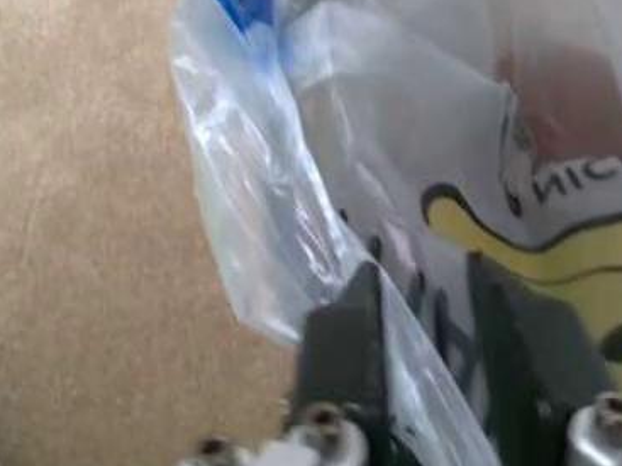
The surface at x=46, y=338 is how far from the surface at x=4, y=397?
Somewhere around 52 mm.
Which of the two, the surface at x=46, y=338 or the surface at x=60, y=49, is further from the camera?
The more distant is the surface at x=60, y=49.
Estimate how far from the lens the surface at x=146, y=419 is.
Close to 486 mm.
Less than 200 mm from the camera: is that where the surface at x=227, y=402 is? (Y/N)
N
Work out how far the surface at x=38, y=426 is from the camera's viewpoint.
Around 482 mm.
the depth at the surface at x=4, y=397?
Somewhere near 497 mm.
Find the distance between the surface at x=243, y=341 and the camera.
528 mm or so.
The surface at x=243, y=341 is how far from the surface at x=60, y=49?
I'd say 419 mm.
